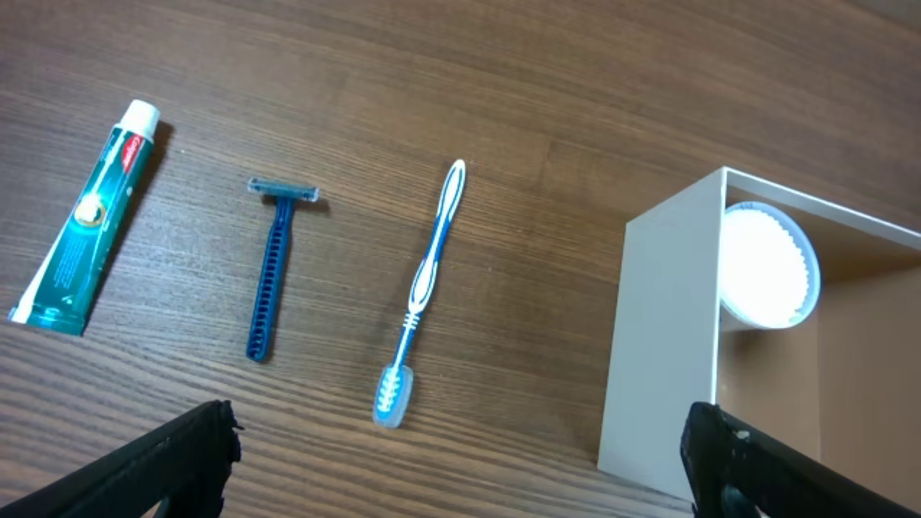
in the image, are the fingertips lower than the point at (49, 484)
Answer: no
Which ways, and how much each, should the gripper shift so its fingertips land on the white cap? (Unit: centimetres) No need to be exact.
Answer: left by 20 centimeters, up by 3 centimeters, forward by 22 centimeters
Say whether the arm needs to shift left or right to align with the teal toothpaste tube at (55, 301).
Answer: left
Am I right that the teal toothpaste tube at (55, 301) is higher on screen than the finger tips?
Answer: yes
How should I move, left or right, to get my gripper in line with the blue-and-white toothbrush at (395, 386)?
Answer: left
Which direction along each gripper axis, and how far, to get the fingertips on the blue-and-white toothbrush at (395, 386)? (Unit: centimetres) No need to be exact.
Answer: left by 4 centimeters, down by 12 centimeters, forward by 14 centimeters
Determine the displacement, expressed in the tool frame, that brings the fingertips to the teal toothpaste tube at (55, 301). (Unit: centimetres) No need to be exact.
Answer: left by 23 centimeters, down by 6 centimeters, forward by 15 centimeters
